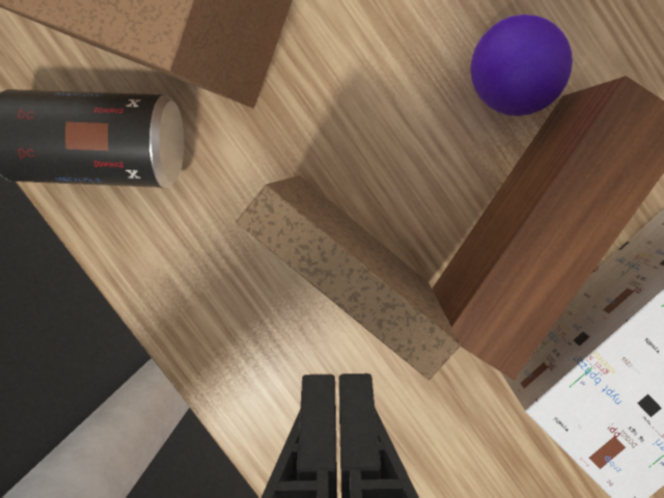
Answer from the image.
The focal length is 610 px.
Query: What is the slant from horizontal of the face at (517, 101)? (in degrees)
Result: 53
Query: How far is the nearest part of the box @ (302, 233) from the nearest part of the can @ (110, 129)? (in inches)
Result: 3
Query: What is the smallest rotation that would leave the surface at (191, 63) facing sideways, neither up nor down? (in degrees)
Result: 0
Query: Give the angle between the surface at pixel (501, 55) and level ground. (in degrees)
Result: 36
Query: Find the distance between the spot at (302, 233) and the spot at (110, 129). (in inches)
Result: 7
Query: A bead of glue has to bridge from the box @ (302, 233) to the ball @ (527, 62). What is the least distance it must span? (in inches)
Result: 5
